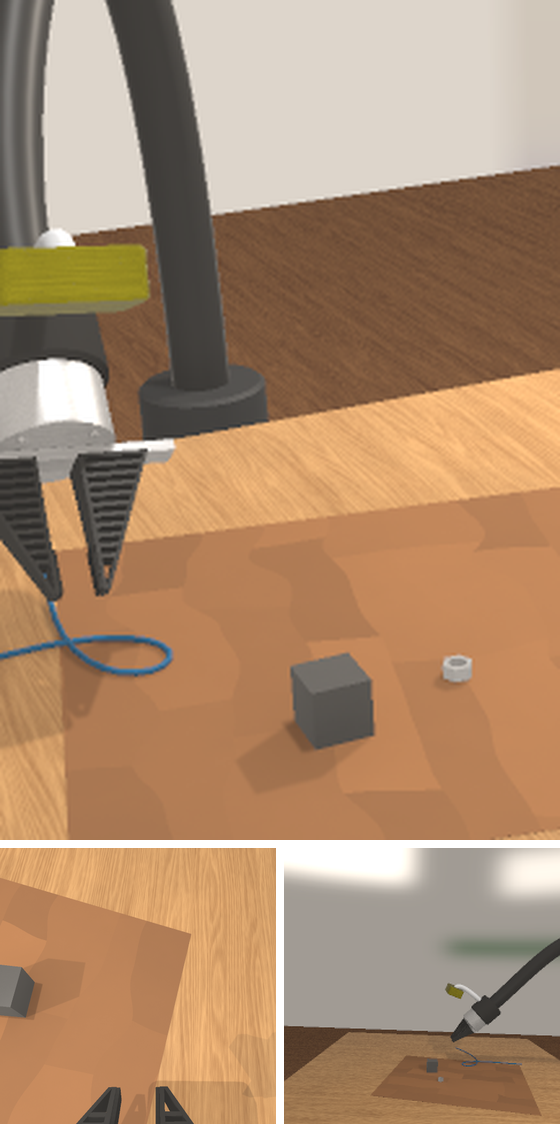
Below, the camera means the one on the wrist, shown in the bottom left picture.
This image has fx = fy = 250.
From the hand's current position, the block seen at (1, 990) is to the left.
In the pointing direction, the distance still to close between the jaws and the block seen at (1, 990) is 5.9 cm.
